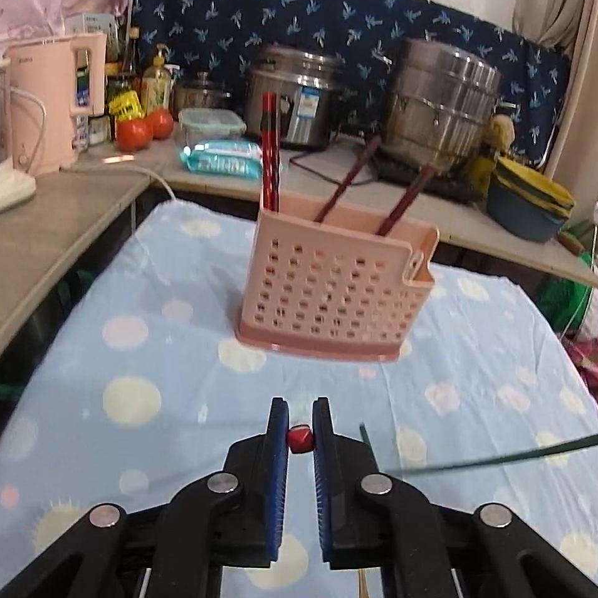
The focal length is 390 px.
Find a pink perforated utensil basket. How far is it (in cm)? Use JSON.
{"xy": [331, 289], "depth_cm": 35.9}
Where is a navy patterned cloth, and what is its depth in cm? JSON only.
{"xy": [213, 18], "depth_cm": 93.4}
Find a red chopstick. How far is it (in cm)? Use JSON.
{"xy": [360, 162], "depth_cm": 35.4}
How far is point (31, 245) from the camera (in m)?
0.380
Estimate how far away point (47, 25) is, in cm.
57.4
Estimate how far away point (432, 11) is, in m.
0.873
